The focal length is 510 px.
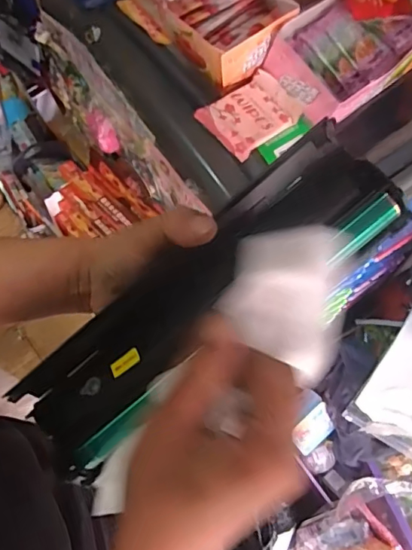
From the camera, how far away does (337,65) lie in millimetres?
649

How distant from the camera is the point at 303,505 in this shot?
1.114 meters

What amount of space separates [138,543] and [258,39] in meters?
0.587

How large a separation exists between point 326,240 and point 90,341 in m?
0.163

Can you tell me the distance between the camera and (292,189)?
310 millimetres

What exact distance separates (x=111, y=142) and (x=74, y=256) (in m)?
0.513

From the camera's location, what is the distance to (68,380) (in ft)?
1.074

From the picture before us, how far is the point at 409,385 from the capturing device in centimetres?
89.4

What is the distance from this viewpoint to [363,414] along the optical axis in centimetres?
93.4

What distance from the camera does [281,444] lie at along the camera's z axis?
0.213 m

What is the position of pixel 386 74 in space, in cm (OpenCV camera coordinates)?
(22.5, -24.8, 64.6)

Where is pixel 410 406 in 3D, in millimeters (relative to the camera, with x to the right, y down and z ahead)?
(359, 233, 899)

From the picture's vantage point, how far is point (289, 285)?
252 millimetres

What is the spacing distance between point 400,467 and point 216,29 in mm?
887

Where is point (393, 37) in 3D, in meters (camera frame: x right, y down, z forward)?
(0.239, -0.302, 0.664)

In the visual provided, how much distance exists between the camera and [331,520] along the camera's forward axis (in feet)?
3.248
